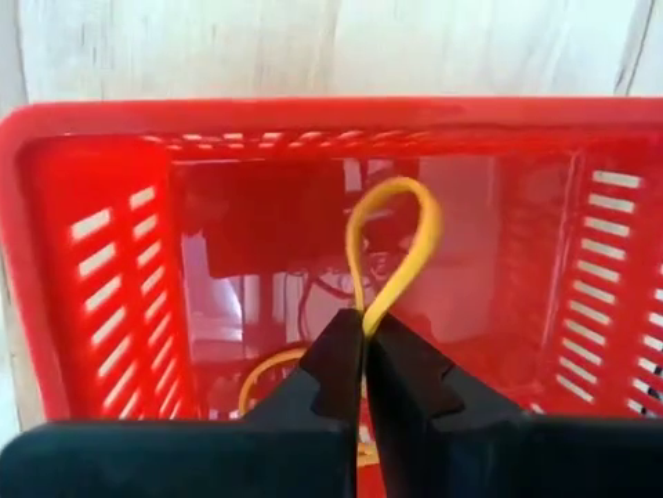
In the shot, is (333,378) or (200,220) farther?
(200,220)

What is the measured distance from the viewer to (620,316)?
0.137 metres

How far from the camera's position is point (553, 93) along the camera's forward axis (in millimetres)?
137

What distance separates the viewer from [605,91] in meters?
0.140

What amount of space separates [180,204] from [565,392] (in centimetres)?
14.5

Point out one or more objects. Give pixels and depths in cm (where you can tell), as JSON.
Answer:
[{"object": "yellow rubber band", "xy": [391, 249]}, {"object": "red basket", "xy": [84, 152], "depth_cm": 7.6}]

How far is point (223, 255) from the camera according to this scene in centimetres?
13.1

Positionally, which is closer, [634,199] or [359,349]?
[359,349]

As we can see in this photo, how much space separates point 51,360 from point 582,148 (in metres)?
0.146

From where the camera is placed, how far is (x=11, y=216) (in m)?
0.067

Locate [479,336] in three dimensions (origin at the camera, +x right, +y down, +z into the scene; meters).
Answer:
(0.052, 0.031, 0.156)

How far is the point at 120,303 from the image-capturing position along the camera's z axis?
0.100 m

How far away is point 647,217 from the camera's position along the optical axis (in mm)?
125

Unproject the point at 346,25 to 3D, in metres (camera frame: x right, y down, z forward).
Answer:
(0.004, -0.060, 0.120)

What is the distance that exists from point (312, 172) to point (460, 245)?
0.176ft

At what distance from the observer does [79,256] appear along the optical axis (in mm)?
82

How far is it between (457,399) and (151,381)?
0.084 m

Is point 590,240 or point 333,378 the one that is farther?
point 590,240
